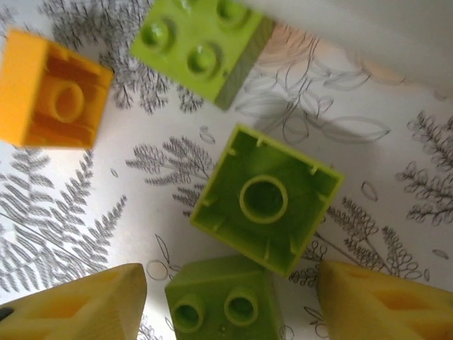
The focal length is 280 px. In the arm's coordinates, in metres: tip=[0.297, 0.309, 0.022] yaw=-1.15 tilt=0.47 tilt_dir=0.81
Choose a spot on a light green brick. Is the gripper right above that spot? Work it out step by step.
Light green brick: at (219, 297)
Spot straight below the gripper: (232, 275)
Error right in the picture ≈ -0.002 m
Error up in the picture ≈ -0.001 m
Picture right, in the arm's axes = (cos(yaw), sin(yaw)) = (cos(-1.15), sin(-1.15)) = (0.408, -0.913)
Picture up, in the arm's axes = (-sin(yaw), cos(yaw)) = (0.913, 0.408)
Move = error right × picture right + error up × picture up = -0.002 × (0.408, -0.913) + (-0.001) × (0.913, 0.408) = (-0.002, 0.001) m
New position = tip + move = (0.297, 0.309) + (-0.002, 0.001) = (0.295, 0.310) m
Distance to move = √((-0.002)² + 0.001²) = 0.002 m
Lined up (within 0.02 m)? 0.002 < 0.02, so yes
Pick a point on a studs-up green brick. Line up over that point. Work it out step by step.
Studs-up green brick: at (202, 46)
Spot straight below the gripper: (232, 275)
Error right in the picture ≈ -0.004 m
Error up in the picture ≈ 0.071 m
Picture right, in the arm's axes = (cos(yaw), sin(yaw)) = (cos(-1.15), sin(-1.15)) = (0.408, -0.913)
Picture up, in the arm's axes = (-sin(yaw), cos(yaw)) = (0.913, 0.408)
Move = error right × picture right + error up × picture up = -0.004 × (0.408, -0.913) + 0.071 × (0.913, 0.408) = (0.063, 0.033) m
New position = tip + move = (0.297, 0.309) + (0.063, 0.033) = (0.360, 0.342) m
Distance to move = √(0.063² + 0.033²) = 0.071 m
Lined up before the move (within 0.02 m)? 0.071 ≥ 0.02, so no
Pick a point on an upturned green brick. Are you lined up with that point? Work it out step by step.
Upturned green brick: at (265, 198)
Spot straight below the gripper: (232, 275)
Error right in the picture ≈ 0.012 m
Error up in the picture ≈ 0.027 m
Picture right, in the arm's axes = (cos(yaw), sin(yaw)) = (cos(-1.15), sin(-1.15)) = (0.408, -0.913)
Picture up, in the arm's axes = (-sin(yaw), cos(yaw)) = (0.913, 0.408)
Move = error right × picture right + error up × picture up = 0.012 × (0.408, -0.913) + 0.027 × (0.913, 0.408) = (0.030, 0.000) m
New position = tip + move = (0.297, 0.309) + (0.030, 0.000) = (0.327, 0.309) m
Distance to move = √(0.030² + 0.000²) = 0.030 m
Lined up (within 0.02 m)? 0.030 ≥ 0.02, so no
